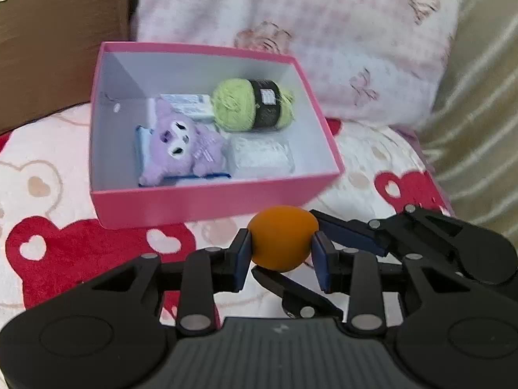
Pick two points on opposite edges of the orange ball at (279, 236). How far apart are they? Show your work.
True span ≈ 3.6 cm
Endpoints: (268, 269), (290, 206)
Span in the image = √((290 - 268)² + (269 - 206)²) = 67 px
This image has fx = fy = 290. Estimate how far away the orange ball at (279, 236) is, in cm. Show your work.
Distance = focal length × true span / span in the image = 290 × 3.6 / 67 = 15.6 cm
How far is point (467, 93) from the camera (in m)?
0.77
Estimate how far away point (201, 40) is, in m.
0.38
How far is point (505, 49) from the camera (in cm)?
61.9
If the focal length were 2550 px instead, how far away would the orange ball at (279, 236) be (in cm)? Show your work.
Distance = focal length × true span / span in the image = 2550 × 3.6 / 67 = 137.0 cm
